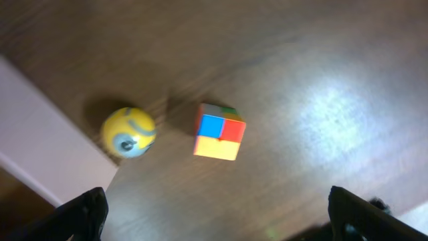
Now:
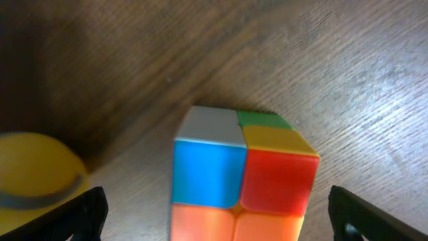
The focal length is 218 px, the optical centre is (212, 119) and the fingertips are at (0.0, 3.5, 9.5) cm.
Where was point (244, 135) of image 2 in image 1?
[223, 115]
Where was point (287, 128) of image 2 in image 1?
[236, 114]
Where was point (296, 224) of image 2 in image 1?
[237, 145]
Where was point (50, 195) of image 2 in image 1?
[148, 132]
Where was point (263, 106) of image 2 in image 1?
[230, 105]
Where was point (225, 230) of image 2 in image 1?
[215, 145]
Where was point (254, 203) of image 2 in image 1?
[225, 136]
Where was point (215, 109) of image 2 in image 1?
[211, 105]
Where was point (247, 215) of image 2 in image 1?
[223, 140]
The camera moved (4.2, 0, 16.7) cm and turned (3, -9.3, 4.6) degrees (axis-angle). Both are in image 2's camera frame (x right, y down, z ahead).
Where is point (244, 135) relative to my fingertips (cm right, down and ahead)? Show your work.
In image 1: (223, 115)
Lens distortion: small
Without the rotation = (223, 115) rotated by (-3, 9.3, -4.6) degrees = (259, 124)
Parallax in x = 259 - 244 = 15 px
Pixels from centre = 259 - 212 = 47 px
Depth = (focal length * move right - pixels from centre * move ahead) / parallax = (218 * 4.2 - 47 * 16.7) / 15 = (915.6 - 784.9) / 15 = 130.7 / 15 = 8.7 cm
Right of the camera = (x - centre x) * depth / focal length = (244 - 212) * 8.7 / 218 = 1.3 cm
Down from the camera = (y - centre y) * depth / focal length = (135 - 119) * 8.7 / 218 = 0.6 cm
From the fingertips = (right, down, depth) - fingertips = (1.3, 0.6, 8.7) - (0.0, 3.5, 9.5) = (1.3, -2.9, -0.8) cm
Between the fingers? no
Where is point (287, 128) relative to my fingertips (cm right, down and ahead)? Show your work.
In image 1: (236, 114)
Lens distortion: small, but the parallax is too slight for a reliable depth
Estimated depth ≈ 9.7 cm
Right of the camera = (x - centre x) * depth / focal length = (287 - 212) * 9.7 / 218 = 3.3 cm
Down from the camera = (y - centre y) * depth / focal length = (128 - 119) * 9.7 / 218 = 0.4 cm
From the fingertips = (right, down, depth) - fingertips = (3.3, 0.4, 9.7) - (0.0, 3.5, 9.5) = (3.3, -3.1, 0.2) cm
Between the fingers? no
